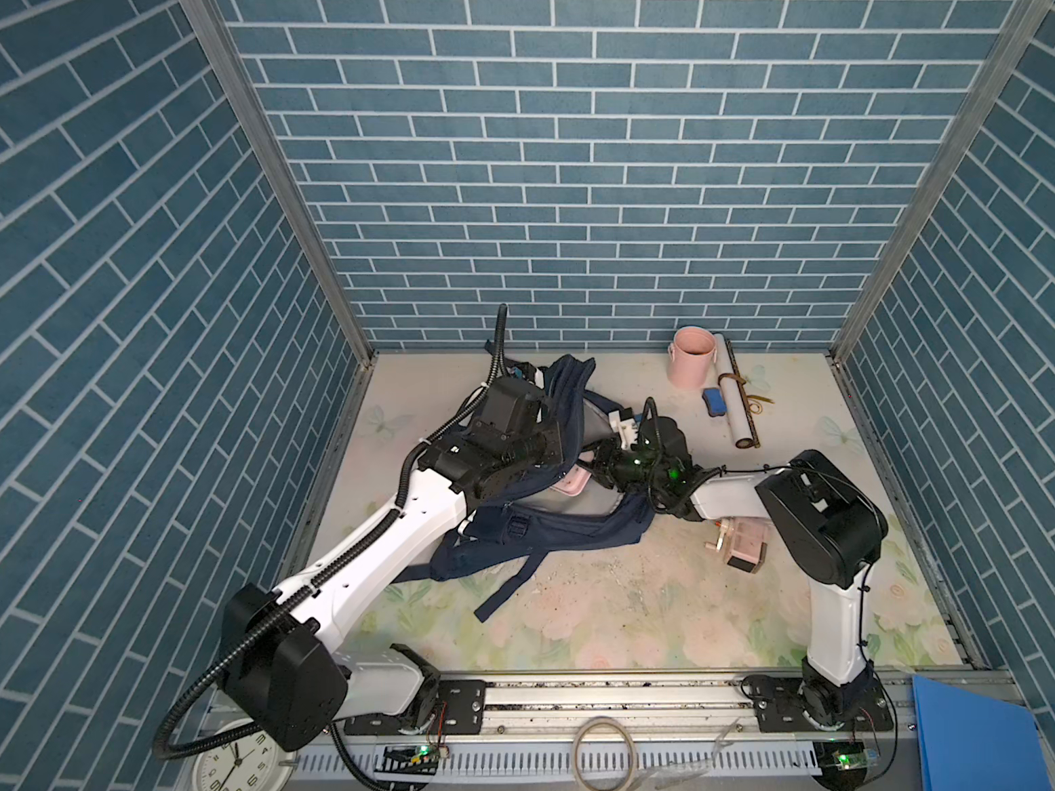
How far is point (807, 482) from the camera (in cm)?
60.7
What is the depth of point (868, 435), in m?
1.147
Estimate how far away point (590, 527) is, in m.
0.883
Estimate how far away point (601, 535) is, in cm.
87.5
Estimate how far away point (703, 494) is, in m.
0.724
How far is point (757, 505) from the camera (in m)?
0.616
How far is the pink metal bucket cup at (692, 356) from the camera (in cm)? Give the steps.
Edges: (692, 325), (692, 388)
Actual size ≈ 14.8 cm
Size in the image = 388 − 325 = 63 px
Focal length ≈ 500 px
Distance = focal length × actual size / size in the image = 500 × 14.8 / 63 = 117.5 cm
